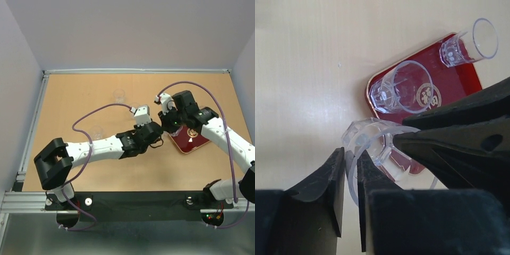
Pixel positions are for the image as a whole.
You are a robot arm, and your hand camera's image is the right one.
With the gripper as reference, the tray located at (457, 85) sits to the right.
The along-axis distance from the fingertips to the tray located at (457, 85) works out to 23.1 centimeters.
